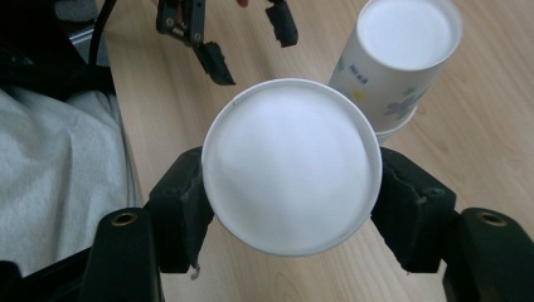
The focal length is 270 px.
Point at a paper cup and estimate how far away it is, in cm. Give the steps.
Position in the image: (291, 160)
Edge pixels: (203, 167), (380, 167)
Apparent size = 380 - 203 = 177 px
Physical size ≈ 5.3 cm
Distance = focal length · physical size / apparent size = 270 · 5.3 / 177 = 8.1 cm
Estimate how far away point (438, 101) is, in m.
0.322
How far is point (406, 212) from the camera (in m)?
0.074
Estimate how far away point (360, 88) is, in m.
0.178
